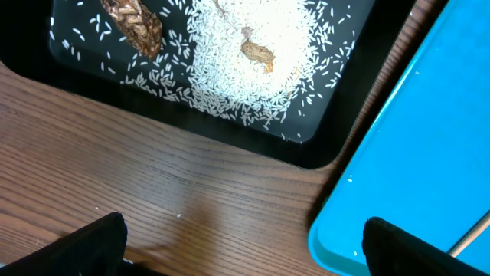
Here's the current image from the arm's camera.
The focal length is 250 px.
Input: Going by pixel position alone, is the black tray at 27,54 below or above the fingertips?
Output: above
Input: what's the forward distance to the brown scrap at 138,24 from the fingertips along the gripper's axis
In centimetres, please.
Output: 12.9 centimetres
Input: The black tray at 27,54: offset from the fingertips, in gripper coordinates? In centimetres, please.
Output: left: 16.7 centimetres, then up: 4.7 centimetres, then forward: 12.7 centimetres
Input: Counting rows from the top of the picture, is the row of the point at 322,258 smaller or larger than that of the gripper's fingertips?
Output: larger
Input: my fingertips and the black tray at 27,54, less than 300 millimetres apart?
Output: yep
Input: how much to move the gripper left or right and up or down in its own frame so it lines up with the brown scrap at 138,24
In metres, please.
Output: left: 0.078 metres, then up: 0.068 metres
